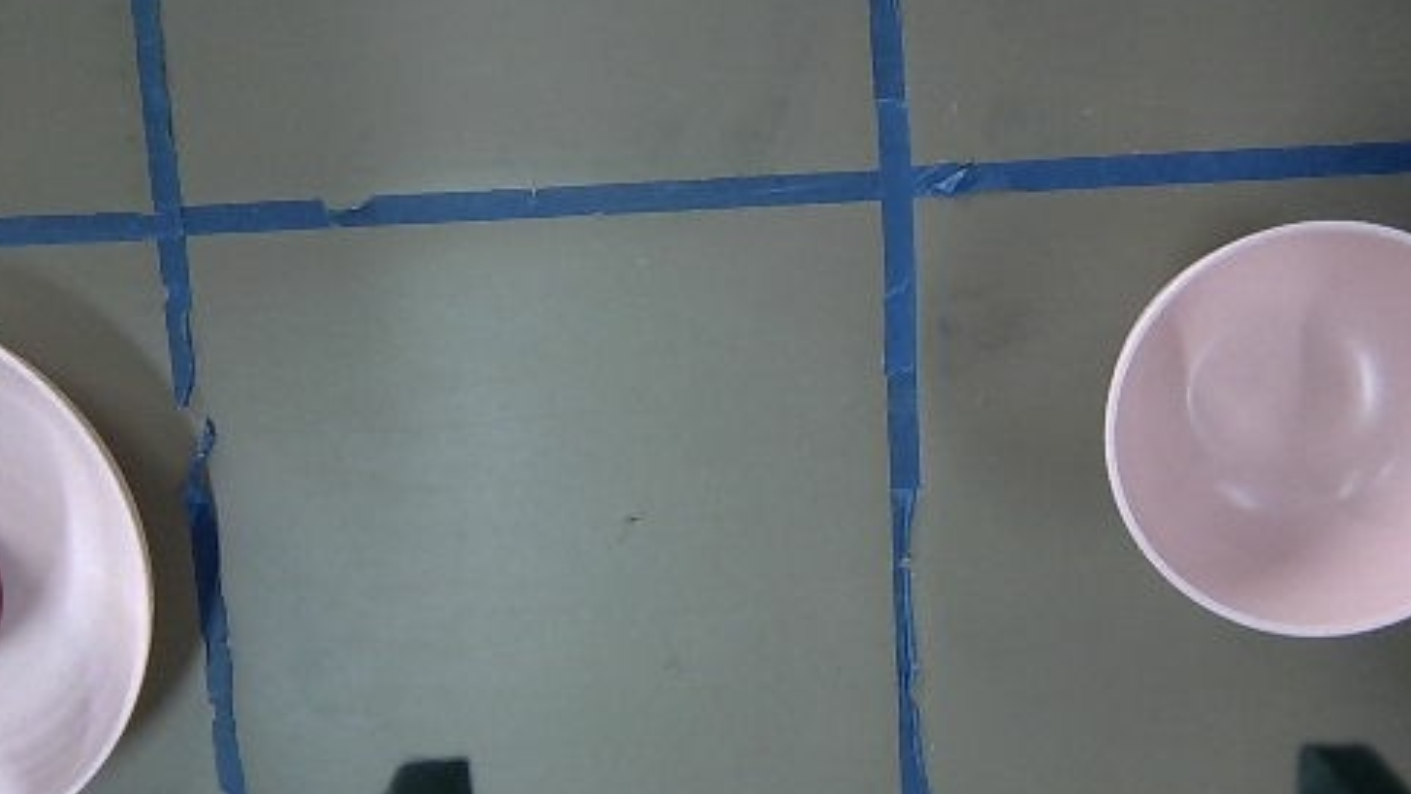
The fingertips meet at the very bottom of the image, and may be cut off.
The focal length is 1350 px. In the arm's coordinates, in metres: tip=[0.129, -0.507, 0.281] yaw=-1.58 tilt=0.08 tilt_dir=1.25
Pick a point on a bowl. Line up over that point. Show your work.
Bowl: at (1322, 428)
Going straight down, the gripper lands at: (886, 405)
Offset right in the picture ≈ 0.135 m
Offset up in the picture ≈ -0.008 m
Picture right, in the arm's axes = (cos(yaw), sin(yaw)) = (cos(-1.58), sin(-1.58)) = (-0.009, -1.000)
Picture up, in the arm's axes = (-sin(yaw), cos(yaw)) = (1.000, -0.009)
Move = offset right × picture right + offset up × picture up = 0.135 × (-0.009, -1.000) + (-0.008) × (1.000, -0.009) = (-0.009, -0.135) m
Goal = tip + move = (0.129, -0.507) + (-0.009, -0.135) = (0.120, -0.642) m
Length of the move = √((-0.009)² + (-0.135)²) = 0.135 m
Lined up before moving (within 0.02 m)? 0.135 ≥ 0.02, so no
